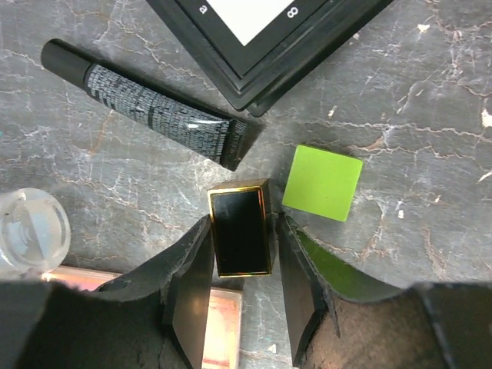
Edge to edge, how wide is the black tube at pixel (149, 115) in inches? 0.7 inches
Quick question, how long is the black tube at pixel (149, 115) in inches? 3.8 inches
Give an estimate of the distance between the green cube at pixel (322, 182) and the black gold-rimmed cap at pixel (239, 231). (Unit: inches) 1.5 inches
